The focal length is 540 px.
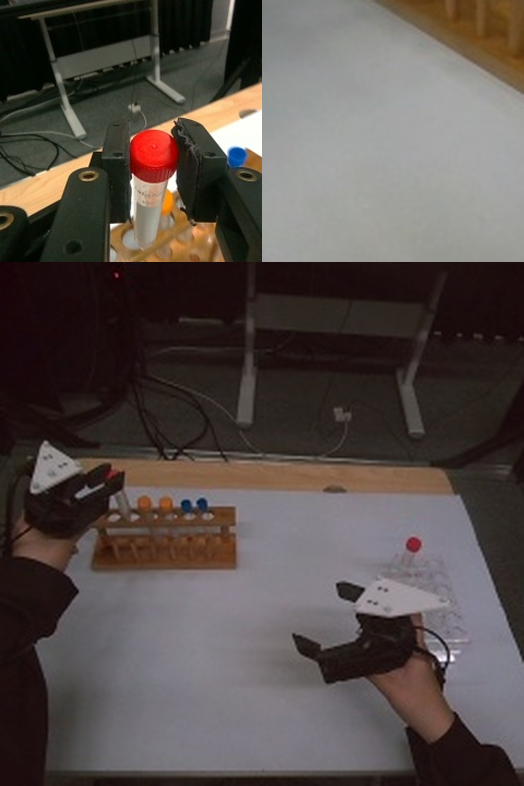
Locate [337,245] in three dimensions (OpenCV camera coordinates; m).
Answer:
(-0.027, 0.057, 0.271)

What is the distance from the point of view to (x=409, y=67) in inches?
14.47

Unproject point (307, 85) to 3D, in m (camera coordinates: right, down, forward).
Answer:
(-0.056, -0.030, 0.362)

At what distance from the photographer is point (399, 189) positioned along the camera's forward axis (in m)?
0.293

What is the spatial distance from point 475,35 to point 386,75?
67 millimetres

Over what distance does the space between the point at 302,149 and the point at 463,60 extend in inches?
5.03

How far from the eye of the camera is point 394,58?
0.378 metres

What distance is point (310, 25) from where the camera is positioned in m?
0.413

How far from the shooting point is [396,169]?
30.4cm

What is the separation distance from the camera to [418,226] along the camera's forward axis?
10.84 inches

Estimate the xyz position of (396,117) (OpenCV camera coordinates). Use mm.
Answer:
(3, -8, 334)

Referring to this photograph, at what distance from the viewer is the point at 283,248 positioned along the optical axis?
0.273 meters

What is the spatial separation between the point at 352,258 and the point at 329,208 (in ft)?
0.112

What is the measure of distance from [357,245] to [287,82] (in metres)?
0.141

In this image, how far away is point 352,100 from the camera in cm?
34.8

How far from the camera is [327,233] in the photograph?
277mm
